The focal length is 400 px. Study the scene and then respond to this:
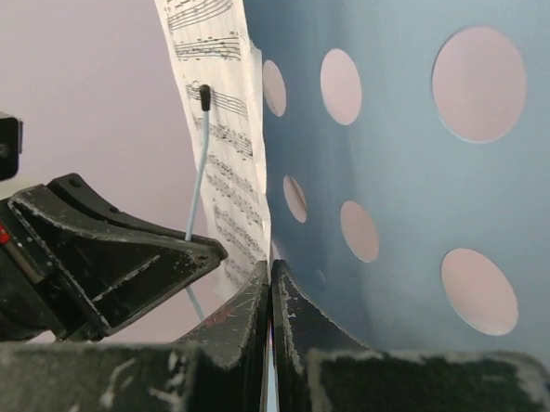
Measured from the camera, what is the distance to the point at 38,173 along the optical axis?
0.609 m

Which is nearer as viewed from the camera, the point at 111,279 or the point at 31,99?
the point at 111,279

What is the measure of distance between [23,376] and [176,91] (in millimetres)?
724

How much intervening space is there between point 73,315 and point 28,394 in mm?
237

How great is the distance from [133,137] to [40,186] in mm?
458

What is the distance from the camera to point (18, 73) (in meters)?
0.579

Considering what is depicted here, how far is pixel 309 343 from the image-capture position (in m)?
0.076

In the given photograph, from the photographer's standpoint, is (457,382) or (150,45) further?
(150,45)

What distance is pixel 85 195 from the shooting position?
25.8 cm

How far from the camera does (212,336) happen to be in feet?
0.262

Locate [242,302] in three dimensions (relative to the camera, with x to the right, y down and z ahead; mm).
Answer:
(-8, 24, 101)

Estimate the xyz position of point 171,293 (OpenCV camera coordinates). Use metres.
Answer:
(-0.062, 0.052, 0.239)

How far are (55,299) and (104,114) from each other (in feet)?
1.585

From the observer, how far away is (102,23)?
630mm

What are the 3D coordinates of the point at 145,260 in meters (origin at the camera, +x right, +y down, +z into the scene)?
(-0.076, 0.032, 0.235)

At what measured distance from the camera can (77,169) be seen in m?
0.639

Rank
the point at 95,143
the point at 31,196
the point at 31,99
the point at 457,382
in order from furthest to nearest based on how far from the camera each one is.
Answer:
the point at 95,143, the point at 31,99, the point at 31,196, the point at 457,382

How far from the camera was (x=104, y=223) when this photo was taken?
0.244 m

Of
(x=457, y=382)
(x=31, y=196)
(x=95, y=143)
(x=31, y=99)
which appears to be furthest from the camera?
(x=95, y=143)

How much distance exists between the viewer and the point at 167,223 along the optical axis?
739 mm

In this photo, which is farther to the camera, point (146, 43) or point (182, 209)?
point (182, 209)

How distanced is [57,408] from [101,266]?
0.741ft

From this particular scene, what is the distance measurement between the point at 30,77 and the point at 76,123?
0.283 ft
